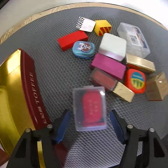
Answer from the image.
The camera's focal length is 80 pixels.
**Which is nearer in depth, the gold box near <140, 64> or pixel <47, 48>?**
Closer: the gold box near <140, 64>

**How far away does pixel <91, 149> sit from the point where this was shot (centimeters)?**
I'd estimate 14.4 centimeters.

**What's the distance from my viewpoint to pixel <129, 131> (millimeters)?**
Its depth is about 59 millimeters.

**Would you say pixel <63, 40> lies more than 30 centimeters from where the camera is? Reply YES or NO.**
NO.

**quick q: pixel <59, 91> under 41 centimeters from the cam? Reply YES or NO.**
YES.

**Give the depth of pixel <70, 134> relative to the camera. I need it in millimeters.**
154 millimeters, roughly.

